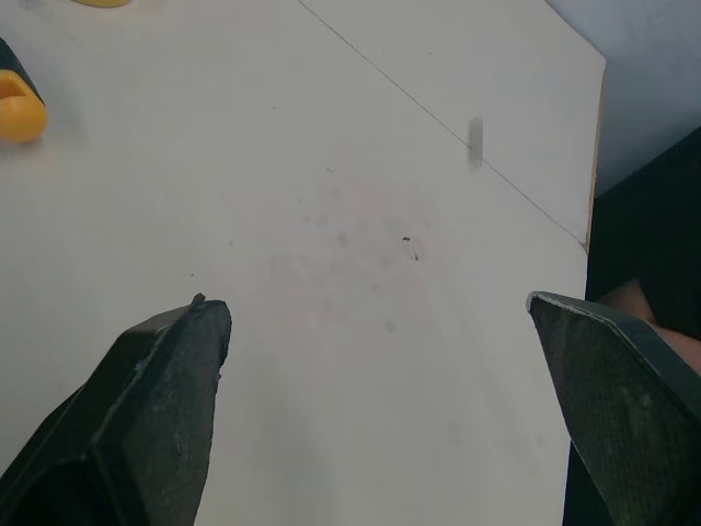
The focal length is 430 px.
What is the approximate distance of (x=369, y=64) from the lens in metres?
0.30

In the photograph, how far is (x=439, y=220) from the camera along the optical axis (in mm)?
259

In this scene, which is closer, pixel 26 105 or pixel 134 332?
pixel 134 332

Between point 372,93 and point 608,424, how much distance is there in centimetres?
25.7

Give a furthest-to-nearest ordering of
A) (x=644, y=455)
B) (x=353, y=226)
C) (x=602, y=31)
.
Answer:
1. (x=602, y=31)
2. (x=353, y=226)
3. (x=644, y=455)

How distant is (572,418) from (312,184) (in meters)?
0.17

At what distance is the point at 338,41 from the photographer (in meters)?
0.29

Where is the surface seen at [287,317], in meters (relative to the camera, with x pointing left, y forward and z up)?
(0.027, 0.182, -0.022)

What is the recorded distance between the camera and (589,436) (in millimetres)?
77

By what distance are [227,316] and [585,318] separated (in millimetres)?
76

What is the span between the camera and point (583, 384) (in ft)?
0.26

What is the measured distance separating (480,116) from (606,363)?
0.31 metres

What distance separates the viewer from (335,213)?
0.22 m

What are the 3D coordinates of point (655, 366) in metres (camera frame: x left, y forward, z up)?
(-0.045, 0.062, -0.015)

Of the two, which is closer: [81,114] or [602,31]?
[81,114]

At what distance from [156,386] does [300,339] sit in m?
0.12

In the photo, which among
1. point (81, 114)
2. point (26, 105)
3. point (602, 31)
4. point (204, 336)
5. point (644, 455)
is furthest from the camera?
point (602, 31)

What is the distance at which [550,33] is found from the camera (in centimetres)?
51.6

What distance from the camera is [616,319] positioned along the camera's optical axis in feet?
0.24

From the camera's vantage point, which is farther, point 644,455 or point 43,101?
point 43,101

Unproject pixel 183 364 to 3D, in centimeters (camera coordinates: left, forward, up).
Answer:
(2.8, 7.3, -1.7)

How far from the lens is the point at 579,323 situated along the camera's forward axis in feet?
0.27
